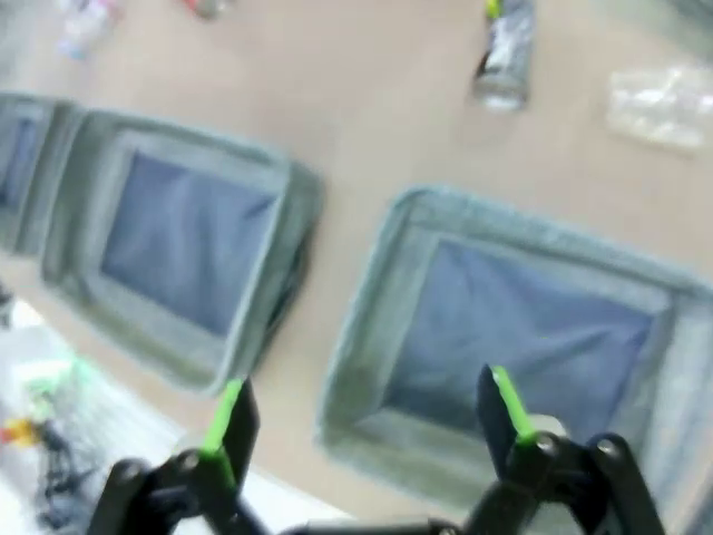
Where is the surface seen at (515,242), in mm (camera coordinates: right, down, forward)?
(124, -28, 300)

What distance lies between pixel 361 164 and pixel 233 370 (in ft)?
0.711

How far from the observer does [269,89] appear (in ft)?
1.282

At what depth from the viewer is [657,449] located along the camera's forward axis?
229mm

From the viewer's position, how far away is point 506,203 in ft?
1.105

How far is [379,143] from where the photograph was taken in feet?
1.194

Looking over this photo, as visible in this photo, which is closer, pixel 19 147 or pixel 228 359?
pixel 228 359

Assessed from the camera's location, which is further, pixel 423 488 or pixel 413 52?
pixel 413 52

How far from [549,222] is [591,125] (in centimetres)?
15.1

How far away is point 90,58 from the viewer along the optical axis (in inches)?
18.20

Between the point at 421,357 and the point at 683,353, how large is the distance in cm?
22.2

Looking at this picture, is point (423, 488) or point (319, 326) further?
point (319, 326)

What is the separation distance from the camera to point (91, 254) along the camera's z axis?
0.427 meters

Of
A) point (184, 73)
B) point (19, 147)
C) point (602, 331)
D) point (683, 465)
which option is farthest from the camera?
point (19, 147)

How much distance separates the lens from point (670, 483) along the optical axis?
21.2cm

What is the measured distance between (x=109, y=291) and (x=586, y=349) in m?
0.507

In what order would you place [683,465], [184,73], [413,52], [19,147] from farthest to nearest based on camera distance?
1. [19,147]
2. [184,73]
3. [413,52]
4. [683,465]

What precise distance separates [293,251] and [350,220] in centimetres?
6.0

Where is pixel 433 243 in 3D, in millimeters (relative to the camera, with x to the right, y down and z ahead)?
(66, -30, 340)

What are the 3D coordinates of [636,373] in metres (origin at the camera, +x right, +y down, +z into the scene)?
(0.244, 0.082, 0.288)

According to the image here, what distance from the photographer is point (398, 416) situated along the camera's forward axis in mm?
343

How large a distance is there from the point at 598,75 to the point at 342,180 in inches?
11.12

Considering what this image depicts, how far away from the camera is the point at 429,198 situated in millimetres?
292
